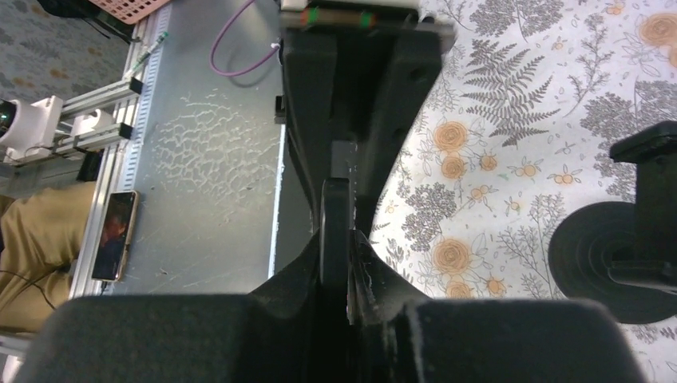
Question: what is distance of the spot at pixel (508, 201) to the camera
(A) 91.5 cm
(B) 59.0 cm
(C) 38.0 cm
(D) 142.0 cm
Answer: C

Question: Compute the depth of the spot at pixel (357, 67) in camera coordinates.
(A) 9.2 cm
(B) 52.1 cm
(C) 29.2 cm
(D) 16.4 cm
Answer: D

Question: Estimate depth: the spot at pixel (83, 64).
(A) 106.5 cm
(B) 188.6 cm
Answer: B

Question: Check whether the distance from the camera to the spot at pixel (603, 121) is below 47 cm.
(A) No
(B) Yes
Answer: B

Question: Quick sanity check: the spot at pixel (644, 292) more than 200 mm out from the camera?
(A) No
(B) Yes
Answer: B

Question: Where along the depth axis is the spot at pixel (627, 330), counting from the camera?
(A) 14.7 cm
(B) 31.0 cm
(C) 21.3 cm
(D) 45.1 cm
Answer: B

